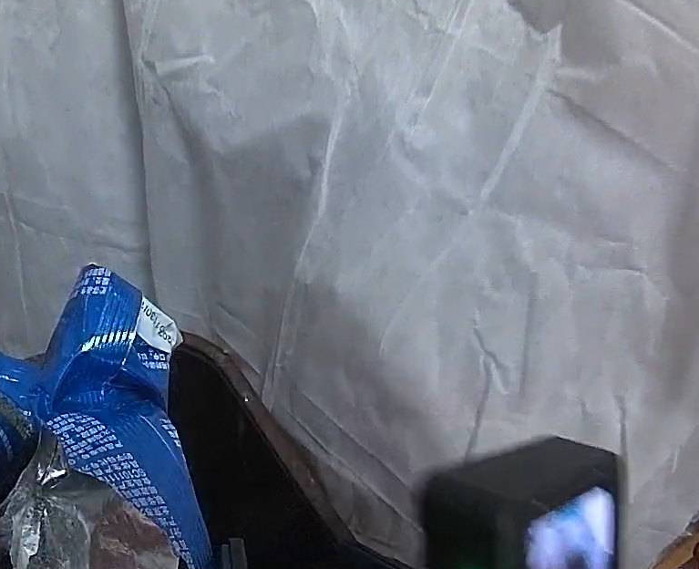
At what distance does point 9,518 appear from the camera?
0.115m

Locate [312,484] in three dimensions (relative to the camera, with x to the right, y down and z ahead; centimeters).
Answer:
(-2.1, 12.2, 32.8)

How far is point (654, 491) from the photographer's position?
27.2cm

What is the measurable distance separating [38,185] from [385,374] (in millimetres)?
315

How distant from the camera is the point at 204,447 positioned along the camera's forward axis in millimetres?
429

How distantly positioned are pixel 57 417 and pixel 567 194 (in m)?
0.234

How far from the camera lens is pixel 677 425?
0.246m

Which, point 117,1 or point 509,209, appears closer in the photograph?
point 509,209

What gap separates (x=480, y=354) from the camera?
281 mm

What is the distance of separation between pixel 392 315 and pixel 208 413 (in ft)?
0.626

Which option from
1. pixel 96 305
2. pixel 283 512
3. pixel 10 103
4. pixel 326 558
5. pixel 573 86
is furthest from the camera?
pixel 10 103

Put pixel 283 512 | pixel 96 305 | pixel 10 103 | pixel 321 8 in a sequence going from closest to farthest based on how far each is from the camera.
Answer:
pixel 96 305
pixel 321 8
pixel 283 512
pixel 10 103

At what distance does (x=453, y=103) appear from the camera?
26.2 centimetres

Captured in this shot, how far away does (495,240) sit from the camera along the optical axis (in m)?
0.270

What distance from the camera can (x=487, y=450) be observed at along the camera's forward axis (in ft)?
0.943

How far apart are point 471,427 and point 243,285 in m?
0.165

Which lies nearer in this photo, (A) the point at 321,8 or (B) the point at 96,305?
(B) the point at 96,305

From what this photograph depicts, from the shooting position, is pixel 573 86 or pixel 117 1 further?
pixel 117 1

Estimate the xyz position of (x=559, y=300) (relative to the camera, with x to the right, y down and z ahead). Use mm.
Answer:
(104, 3, 264)

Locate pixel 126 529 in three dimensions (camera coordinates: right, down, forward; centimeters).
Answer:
(-4.8, 5.3, 10.8)

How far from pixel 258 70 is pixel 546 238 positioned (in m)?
0.171

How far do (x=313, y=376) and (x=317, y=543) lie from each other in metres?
0.104

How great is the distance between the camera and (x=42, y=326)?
47.6 cm
